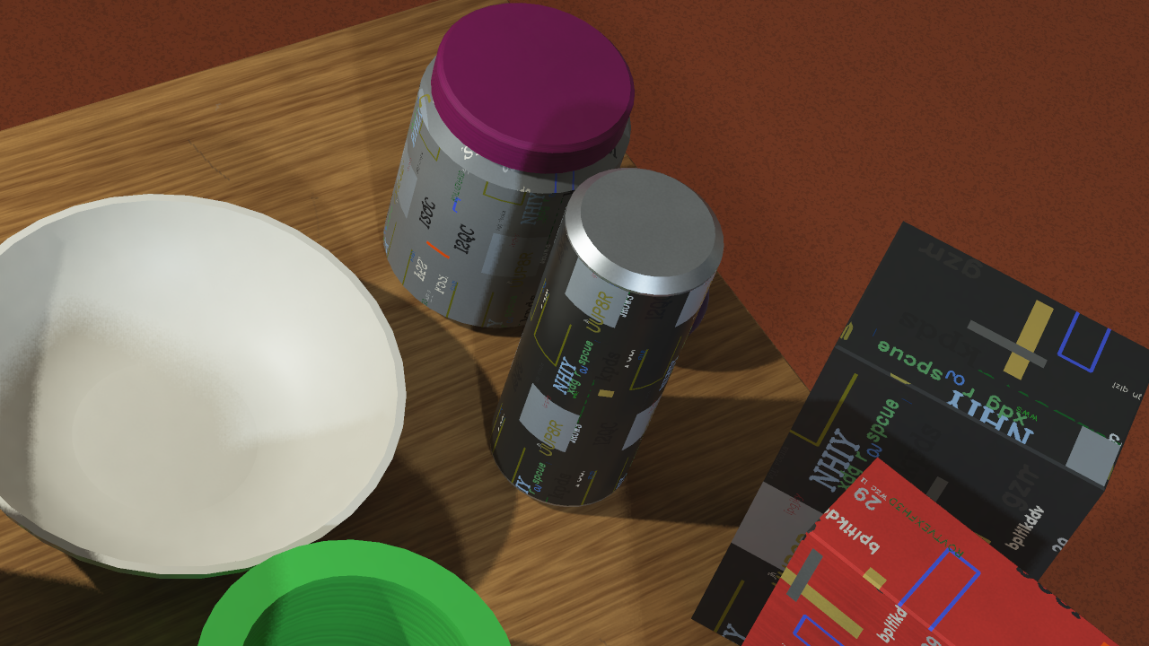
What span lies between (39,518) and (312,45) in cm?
26.5

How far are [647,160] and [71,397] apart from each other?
1.217 meters

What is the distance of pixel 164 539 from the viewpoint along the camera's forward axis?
780 mm

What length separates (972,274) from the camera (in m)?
0.718

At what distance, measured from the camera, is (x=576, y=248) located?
0.733 metres

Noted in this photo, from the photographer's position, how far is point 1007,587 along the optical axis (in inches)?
25.61

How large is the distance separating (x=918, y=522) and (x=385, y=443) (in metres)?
0.206

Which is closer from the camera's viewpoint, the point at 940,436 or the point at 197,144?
the point at 940,436

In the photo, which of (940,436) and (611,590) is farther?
(611,590)

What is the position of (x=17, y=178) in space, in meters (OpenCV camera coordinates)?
(-0.210, -0.054, 0.865)

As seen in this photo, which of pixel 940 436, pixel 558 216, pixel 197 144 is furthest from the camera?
pixel 197 144

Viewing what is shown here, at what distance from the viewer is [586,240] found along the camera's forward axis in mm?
732

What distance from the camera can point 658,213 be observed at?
74.5cm

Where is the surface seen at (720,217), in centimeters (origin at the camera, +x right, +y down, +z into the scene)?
(12.5, -9.0, 196.7)

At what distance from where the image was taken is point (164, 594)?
0.773 metres

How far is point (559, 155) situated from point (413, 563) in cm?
15.2

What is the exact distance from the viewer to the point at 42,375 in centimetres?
80.5
